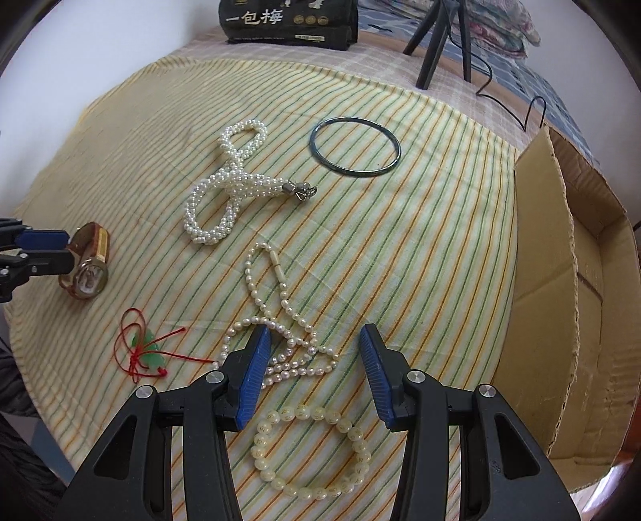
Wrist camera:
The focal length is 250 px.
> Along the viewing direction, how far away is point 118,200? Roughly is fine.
Point 118,200 sits about 16 cm away.
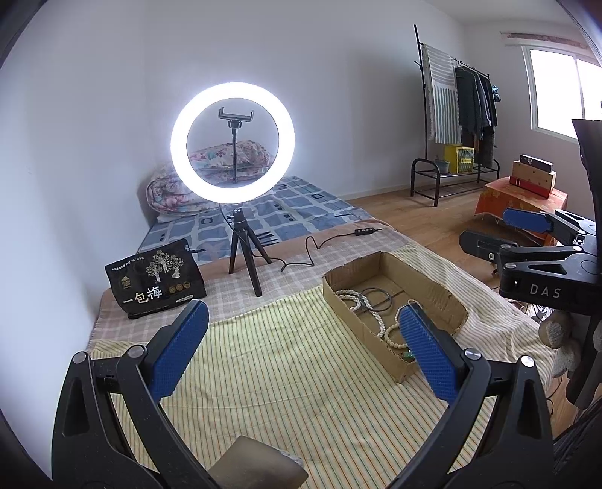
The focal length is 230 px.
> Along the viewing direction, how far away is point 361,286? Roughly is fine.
Point 361,286 sits about 50 cm away.
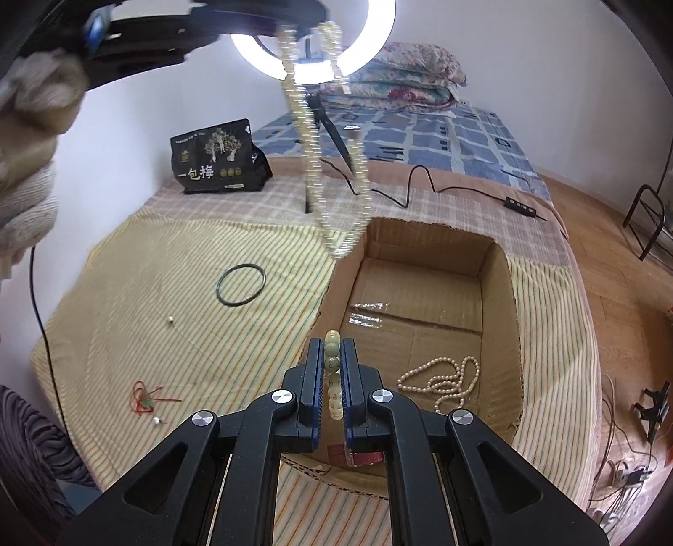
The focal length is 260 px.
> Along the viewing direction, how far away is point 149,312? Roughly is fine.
Point 149,312 sits about 31 cm away.
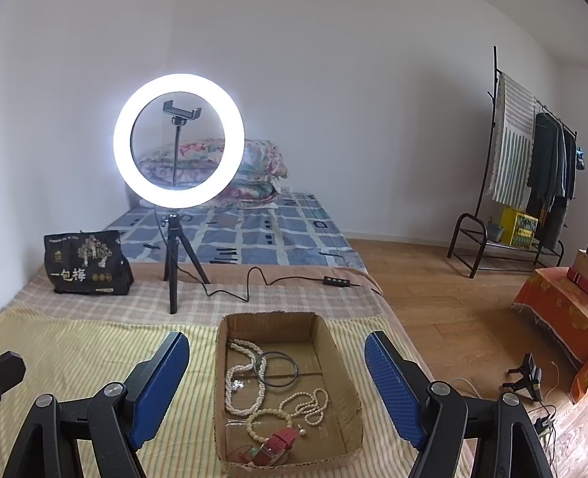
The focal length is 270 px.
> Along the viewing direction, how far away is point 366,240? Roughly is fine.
Point 366,240 sits about 194 cm away.
